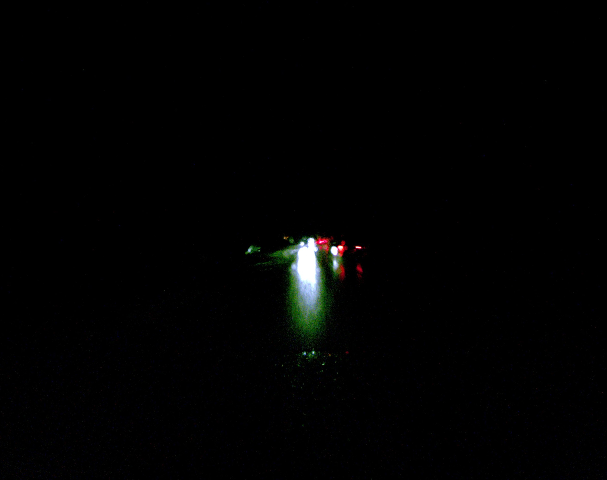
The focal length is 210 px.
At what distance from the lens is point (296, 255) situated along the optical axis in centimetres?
2285

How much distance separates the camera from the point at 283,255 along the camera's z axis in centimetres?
2358

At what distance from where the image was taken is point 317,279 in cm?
906

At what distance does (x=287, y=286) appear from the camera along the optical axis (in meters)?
8.04

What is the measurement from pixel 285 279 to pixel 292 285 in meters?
1.31

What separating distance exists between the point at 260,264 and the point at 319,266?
211 inches

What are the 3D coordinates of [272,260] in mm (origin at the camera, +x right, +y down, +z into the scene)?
(-2746, 1571, 18071)

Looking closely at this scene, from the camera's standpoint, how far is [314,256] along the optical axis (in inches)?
825

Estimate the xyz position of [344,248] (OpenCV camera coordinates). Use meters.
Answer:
(2.68, 0.42, 14.30)

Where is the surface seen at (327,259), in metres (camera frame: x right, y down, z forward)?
(1.85, 1.38, 17.13)

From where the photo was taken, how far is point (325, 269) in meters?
11.9

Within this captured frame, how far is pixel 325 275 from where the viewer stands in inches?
387

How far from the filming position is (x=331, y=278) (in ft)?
30.2

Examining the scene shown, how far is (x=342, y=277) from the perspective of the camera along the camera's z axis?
30.2 feet
